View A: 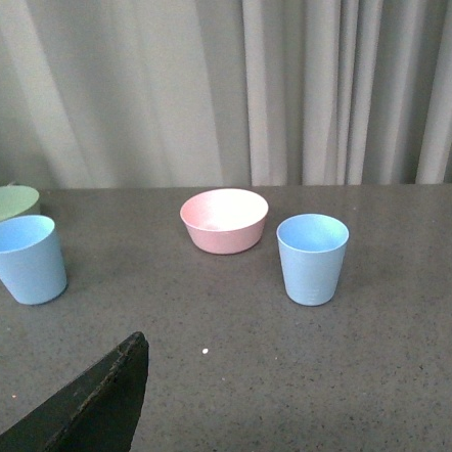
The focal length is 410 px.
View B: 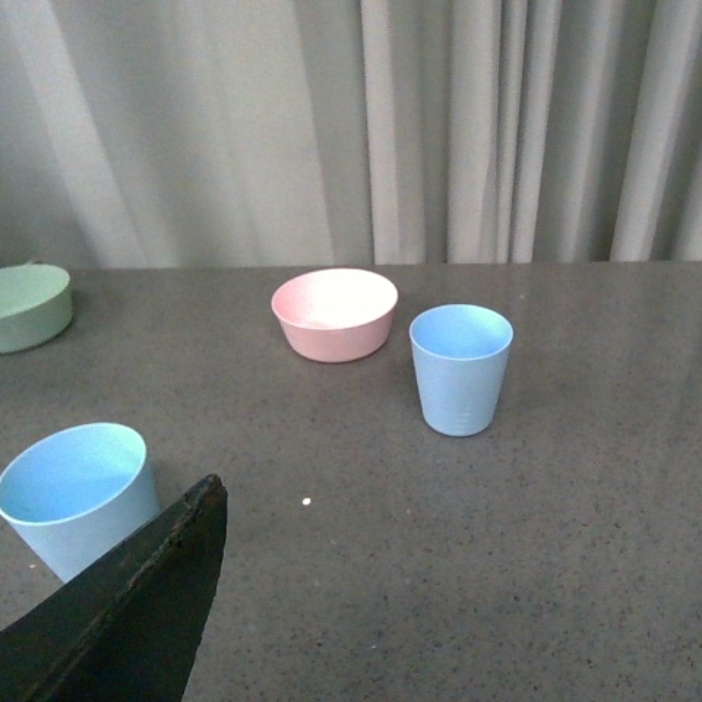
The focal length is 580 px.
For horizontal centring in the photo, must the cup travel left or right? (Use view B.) Right.
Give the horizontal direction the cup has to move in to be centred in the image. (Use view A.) Left.
